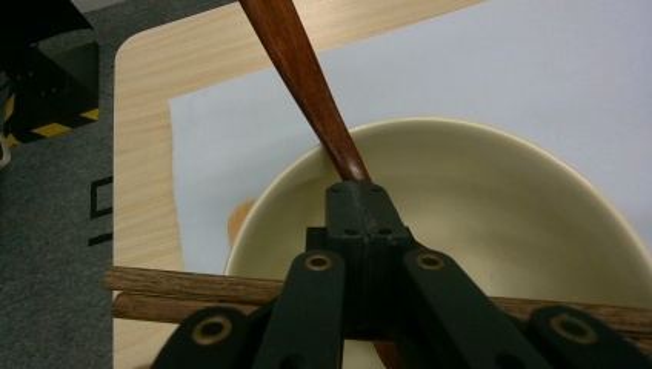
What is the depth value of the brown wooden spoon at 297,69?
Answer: Roughly 100 mm from the viewpoint.
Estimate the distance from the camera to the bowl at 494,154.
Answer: It's about 112 mm away.
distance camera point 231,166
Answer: Maybe 197 mm.
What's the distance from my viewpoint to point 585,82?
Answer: The depth is 185 mm.
